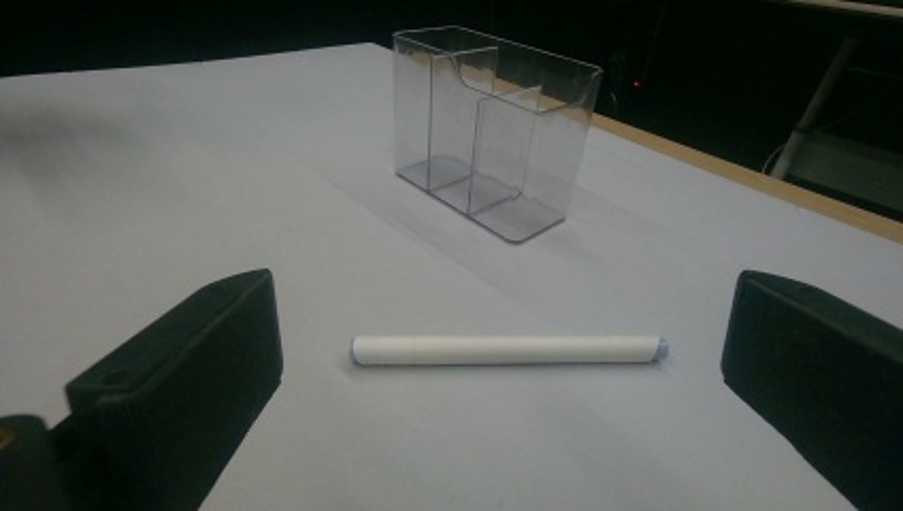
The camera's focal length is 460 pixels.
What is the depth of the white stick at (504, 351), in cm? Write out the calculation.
Real span: about 14.5 cm
Edges: (352, 351), (667, 351)
Span in pixels = 667 - 352 = 315 px
Distance = focal length * real span / span in pixels = 460 * 14.5 / 315 = 21.2 cm
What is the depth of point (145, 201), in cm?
30.2
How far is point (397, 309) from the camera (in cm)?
23.8
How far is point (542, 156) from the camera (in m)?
0.263
